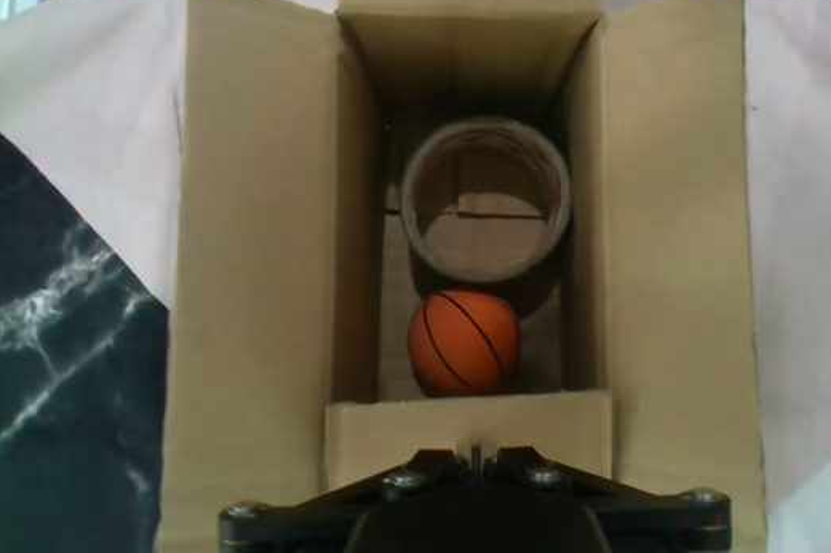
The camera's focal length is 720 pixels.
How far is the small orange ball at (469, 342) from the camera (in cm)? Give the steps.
Real size ~ 5.7 cm
Edges: (408, 342), (520, 342)
Size in pixels = 520 - 408 = 112 px
Depth = focal length * real size / size in pixels = 720 * 5.7 / 112 = 36.6 cm
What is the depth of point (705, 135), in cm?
26.3
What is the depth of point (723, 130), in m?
0.26
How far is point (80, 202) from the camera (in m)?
0.42
